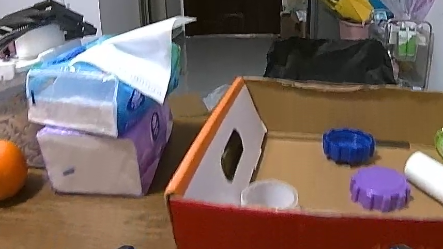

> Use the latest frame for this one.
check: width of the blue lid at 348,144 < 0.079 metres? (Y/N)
Y
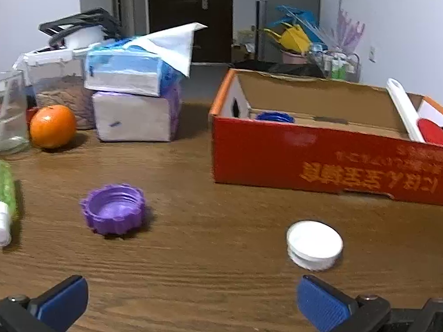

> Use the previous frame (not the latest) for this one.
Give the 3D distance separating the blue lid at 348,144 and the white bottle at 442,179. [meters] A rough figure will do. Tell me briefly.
Around 0.11 metres.
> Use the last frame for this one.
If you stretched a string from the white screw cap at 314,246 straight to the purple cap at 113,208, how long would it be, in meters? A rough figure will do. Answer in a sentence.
They're about 0.17 metres apart.
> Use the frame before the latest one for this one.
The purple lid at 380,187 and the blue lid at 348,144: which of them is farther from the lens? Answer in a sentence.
It's the blue lid.
